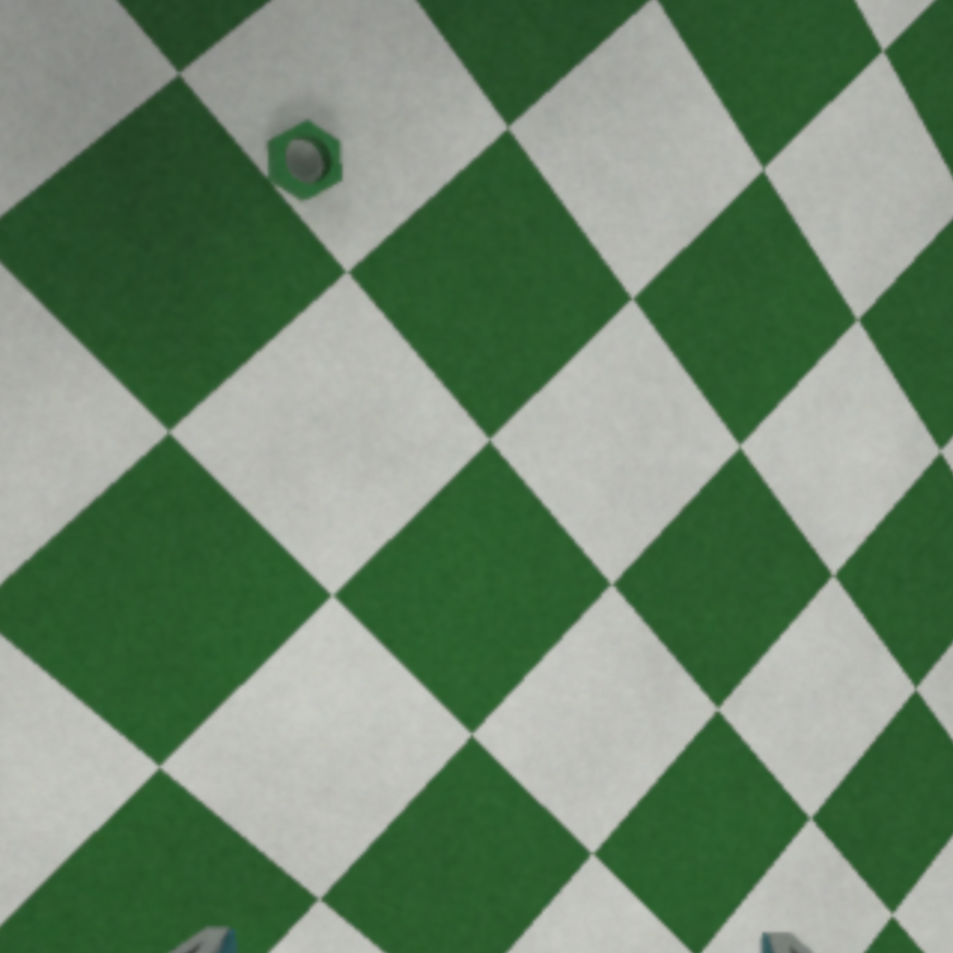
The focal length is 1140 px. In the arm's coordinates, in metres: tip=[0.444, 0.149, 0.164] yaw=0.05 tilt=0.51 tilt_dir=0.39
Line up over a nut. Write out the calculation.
Nut: pixel (326, 150)
Where the gripper would land: (282, 679)
Gap right in the image ≈ 0.011 m
Gap up in the image ≈ 0.108 m
Image right, in the arm's axes = (cos(yaw), sin(yaw)) = (cos(0.05), sin(0.05)) = (0.999, 0.050)
Image up, in the arm's axes = (-sin(yaw), cos(yaw)) = (-0.050, 0.999)
Move = gap right · image right + gap up · image up = 0.011 · (0.999, 0.050) + 0.108 · (-0.050, 0.999) = (0.006, 0.108) m
Target = tip + move = (0.444, 0.149) + (0.006, 0.108) = (0.450, 0.257) m
Length of the move = √(0.006² + 0.108²) = 0.108 m
Lined up already (within 0.02 m)? 0.108 ≥ 0.02, so no
